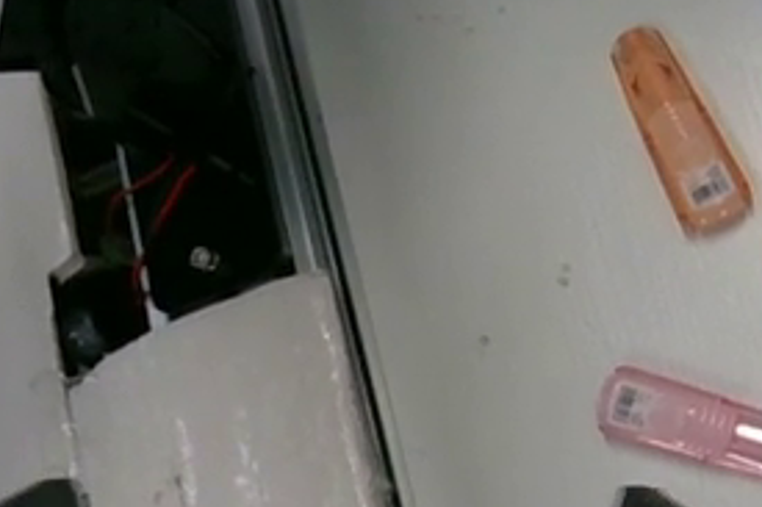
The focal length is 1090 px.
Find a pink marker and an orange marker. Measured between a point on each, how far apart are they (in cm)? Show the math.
Pink marker: pixel (652, 411), depth ≈ 39.1 cm
Orange marker: pixel (702, 175), depth ≈ 39.4 cm
Gap across the image ≈ 8.7 cm
Depth gap = 39.4 − 39.1 = 0.3 cm
Straight-line distance = √(gap across the image² + depth gap²) = √(8.7² + 0.3²) = 8.7 cm
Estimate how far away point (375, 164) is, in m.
0.47
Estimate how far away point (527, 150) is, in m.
0.44
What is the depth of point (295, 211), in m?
0.47
